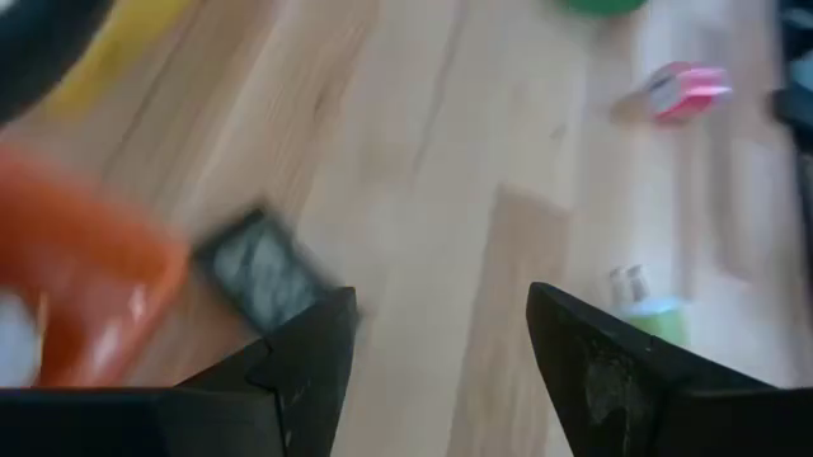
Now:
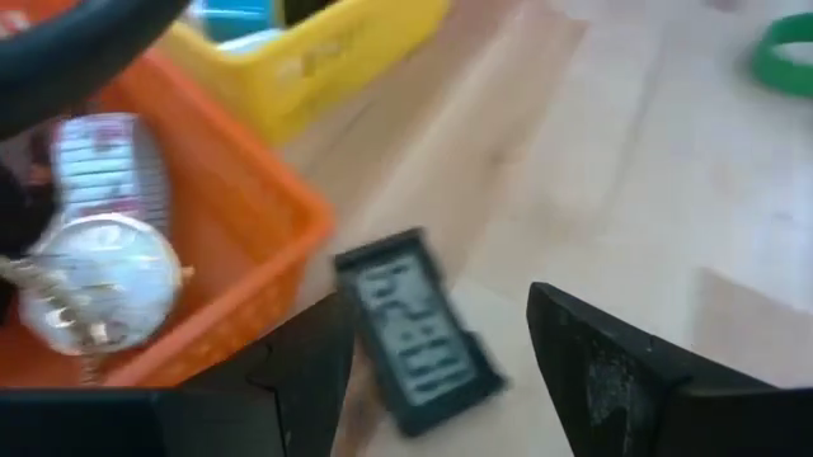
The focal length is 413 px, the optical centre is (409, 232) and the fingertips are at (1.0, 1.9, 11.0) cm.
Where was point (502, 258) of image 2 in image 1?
[340, 202]
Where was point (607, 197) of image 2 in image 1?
[425, 130]
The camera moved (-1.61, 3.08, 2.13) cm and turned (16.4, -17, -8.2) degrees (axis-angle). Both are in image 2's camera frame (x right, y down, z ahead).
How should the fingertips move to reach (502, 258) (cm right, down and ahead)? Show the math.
Same point in image 1: (340, 202)
Lens distortion: small
With the camera's turn undone = (340, 202) rotated by (-16.4, 17, 8.2) degrees = (460, 321)
Shift in y = 321 - 258 = 63 px
Pixels from centre = 321 - 232 = 89 px
Depth = (focal length · move down - pixels from centre · move ahead) / shift = (413 · 3.08 - 89 · 2.13) / 63 = (1272.04 - 189.57) / 63 = 1082.47 / 63 = 17.2 cm
Right of the camera = (x - centre x) · depth / focal length = (502 - 409) · 17.2 / 413 = 3.9 cm
Down from the camera = (y - centre y) · depth / focal length = (258 - 232) · 17.2 / 413 = 1.1 cm
Offset = (right, down, depth) - fingertips = (3.9, 1.1, 17.2) - (1.0, 1.9, 11.0) = (2.9, -0.8, 6.2) cm
If I closed now, would that point be between the fingertips? no
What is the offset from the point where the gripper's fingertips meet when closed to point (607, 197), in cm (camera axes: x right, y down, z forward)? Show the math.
Same point in image 1: (425, 130)
Lens distortion: small
With the camera's turn undone = (425, 130) rotated by (-16.4, 17, 8.2) degrees = (558, 261)
Shift in y = 261 - 197 = 64 px
Pixels from centre = 261 - 232 = 29 px
Depth = (focal length · move down - pixels from centre · move ahead) / shift = (413 · 3.08 - 29 · 2.13) / 64 = (1272.04 - 61.77) / 64 = 1210.27 / 64 = 18.9 cm
Right of the camera = (x - centre x) · depth / focal length = (607 - 409) · 18.9 / 413 = 9.1 cm
Down from the camera = (y - centre y) · depth / focal length = (197 - 232) · 18.9 / 413 = -1.6 cm
Offset = (right, down, depth) - fingertips = (9.1, -1.6, 18.9) - (1.0, 1.9, 11.0) = (8.1, -3.5, 7.9) cm
If I closed now, would that point be between the fingertips? no
